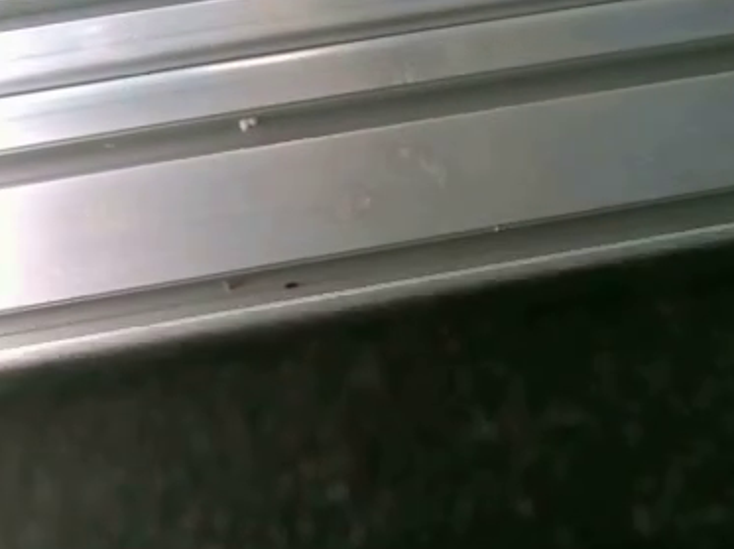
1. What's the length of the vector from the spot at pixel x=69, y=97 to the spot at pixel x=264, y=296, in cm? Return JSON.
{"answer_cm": 7.2}
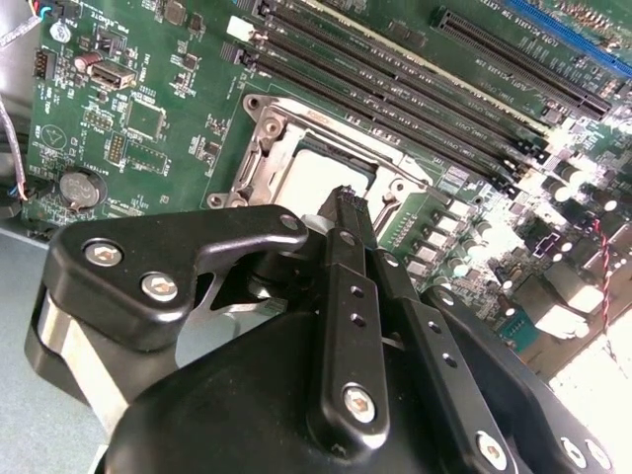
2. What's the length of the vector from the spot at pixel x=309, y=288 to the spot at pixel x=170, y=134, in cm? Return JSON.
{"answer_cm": 12.3}
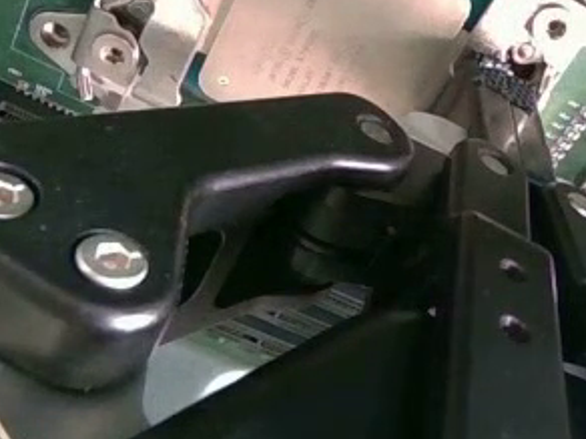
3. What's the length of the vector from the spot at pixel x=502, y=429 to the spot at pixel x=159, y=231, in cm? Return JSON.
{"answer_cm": 3.9}
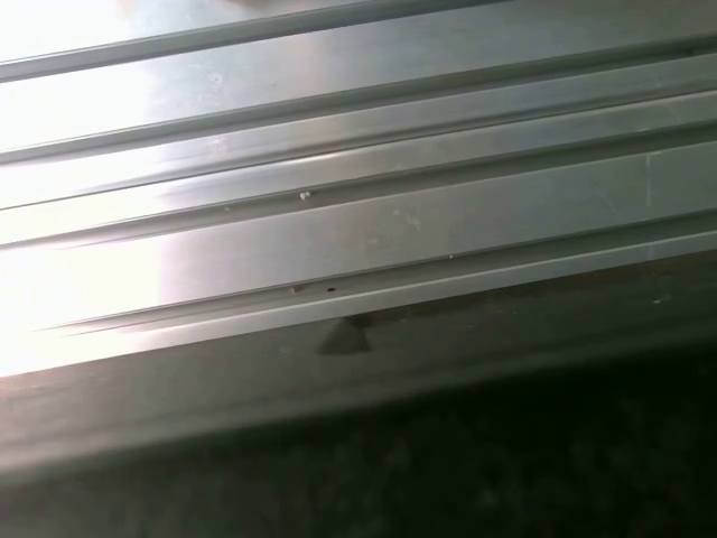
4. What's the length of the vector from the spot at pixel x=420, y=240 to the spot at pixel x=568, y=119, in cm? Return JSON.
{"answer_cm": 8.7}
